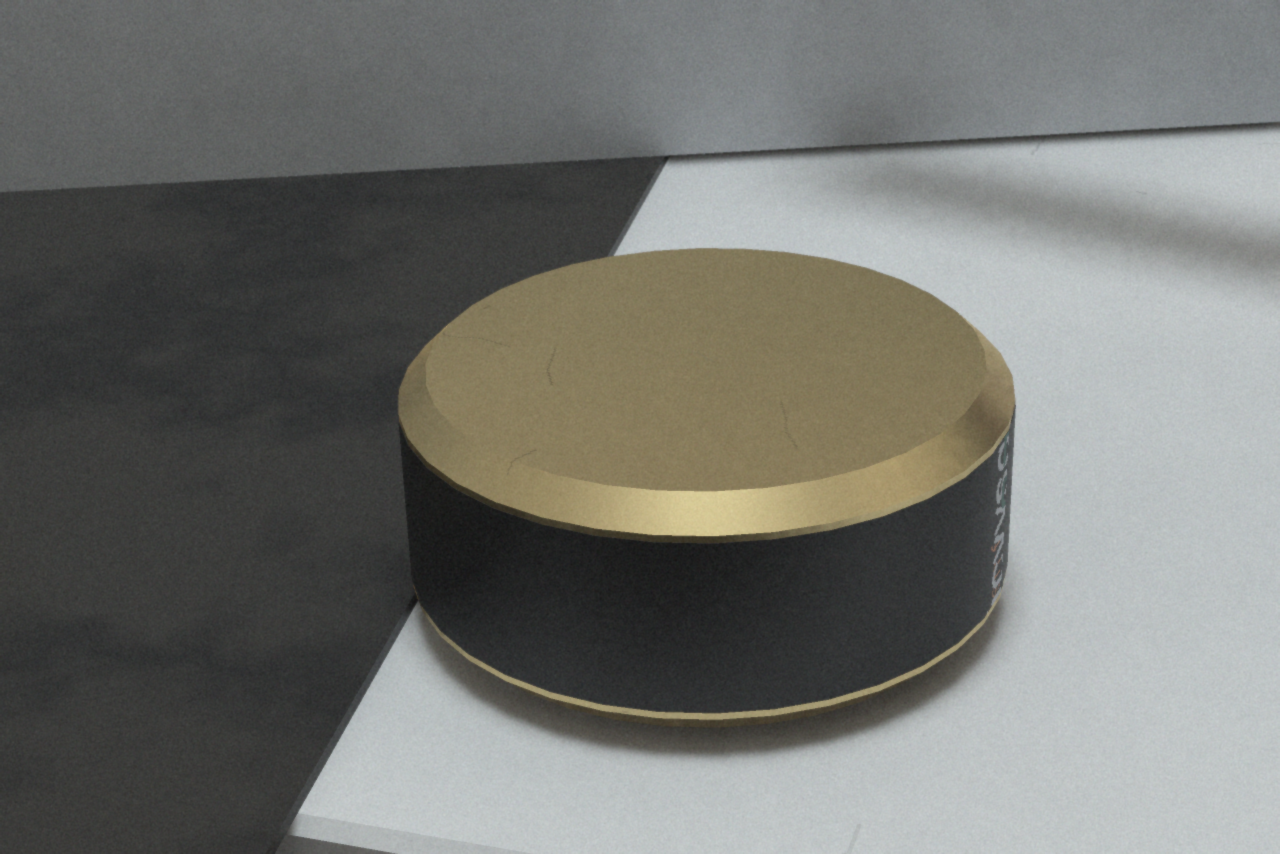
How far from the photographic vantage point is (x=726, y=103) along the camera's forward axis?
0.485 m

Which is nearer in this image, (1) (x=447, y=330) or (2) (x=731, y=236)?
(1) (x=447, y=330)

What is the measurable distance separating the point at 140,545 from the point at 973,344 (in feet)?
0.418

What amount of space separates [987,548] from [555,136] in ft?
0.664

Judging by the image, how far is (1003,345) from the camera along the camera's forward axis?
16.02 inches

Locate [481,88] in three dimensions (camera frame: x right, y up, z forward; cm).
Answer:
(-3.3, 7.0, 47.9)

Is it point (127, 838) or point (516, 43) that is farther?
point (516, 43)

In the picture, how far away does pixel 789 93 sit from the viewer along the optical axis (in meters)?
0.485

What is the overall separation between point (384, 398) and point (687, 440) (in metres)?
0.105

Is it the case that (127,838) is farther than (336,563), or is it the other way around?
(336,563)

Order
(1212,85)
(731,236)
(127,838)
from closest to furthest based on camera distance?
(127,838)
(731,236)
(1212,85)

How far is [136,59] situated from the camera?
0.470 metres

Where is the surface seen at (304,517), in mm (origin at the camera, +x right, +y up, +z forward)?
(-51, -14, 355)

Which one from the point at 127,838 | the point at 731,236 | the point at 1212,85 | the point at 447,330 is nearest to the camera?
the point at 127,838

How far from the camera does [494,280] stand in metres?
0.433

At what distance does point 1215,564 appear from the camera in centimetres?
33.9

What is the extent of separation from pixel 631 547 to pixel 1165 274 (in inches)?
7.14

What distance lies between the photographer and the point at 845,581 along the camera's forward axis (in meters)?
0.291

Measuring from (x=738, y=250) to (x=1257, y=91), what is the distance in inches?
7.39

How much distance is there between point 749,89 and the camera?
48.4cm

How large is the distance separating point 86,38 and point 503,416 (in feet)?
0.663

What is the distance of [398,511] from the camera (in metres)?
0.356

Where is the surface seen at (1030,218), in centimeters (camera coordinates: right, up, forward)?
(7.7, 4.1, 45.8)
